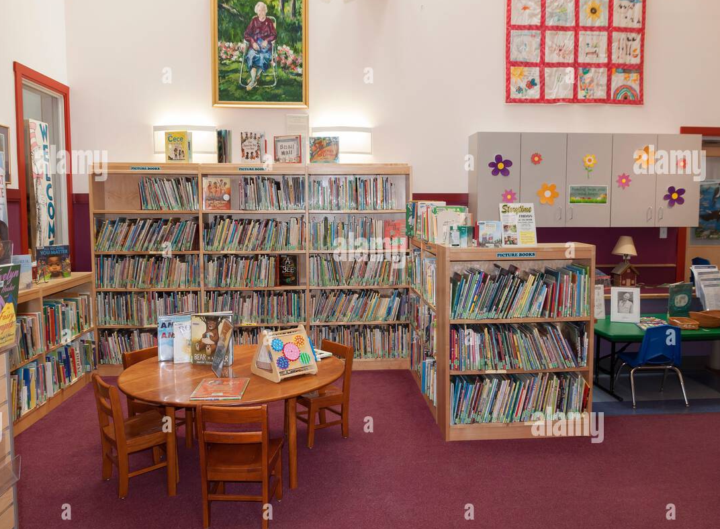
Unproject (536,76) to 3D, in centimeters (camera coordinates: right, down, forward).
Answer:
(201, -214, 658)

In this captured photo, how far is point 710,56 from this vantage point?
6.73 m

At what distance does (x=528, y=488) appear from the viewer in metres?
3.53

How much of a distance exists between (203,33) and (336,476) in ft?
16.1

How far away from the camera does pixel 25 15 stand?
5.47m

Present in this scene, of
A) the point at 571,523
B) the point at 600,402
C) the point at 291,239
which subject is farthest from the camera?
the point at 291,239

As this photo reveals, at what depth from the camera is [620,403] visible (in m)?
5.08

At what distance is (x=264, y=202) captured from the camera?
6.06 m

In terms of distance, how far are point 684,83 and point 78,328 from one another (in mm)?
7125

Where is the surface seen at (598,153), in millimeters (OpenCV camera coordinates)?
(2568, -1193, 6189)

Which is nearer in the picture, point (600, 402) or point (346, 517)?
point (346, 517)

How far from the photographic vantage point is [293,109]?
6.38 m

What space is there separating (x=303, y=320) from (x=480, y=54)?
3.57 meters

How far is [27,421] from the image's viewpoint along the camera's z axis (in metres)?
4.62

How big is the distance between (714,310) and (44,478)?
5.79 metres

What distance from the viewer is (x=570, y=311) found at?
13.8 ft

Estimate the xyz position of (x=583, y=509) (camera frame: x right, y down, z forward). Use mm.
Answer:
(1293, 1417, 3261)

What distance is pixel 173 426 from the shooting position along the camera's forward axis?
11.7 feet

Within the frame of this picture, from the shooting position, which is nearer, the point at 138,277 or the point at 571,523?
the point at 571,523

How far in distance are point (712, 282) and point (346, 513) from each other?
4.53 m

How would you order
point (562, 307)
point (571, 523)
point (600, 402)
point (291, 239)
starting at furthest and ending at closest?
1. point (291, 239)
2. point (600, 402)
3. point (562, 307)
4. point (571, 523)

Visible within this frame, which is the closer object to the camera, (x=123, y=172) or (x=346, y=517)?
(x=346, y=517)

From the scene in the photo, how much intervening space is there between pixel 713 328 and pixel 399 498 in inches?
140
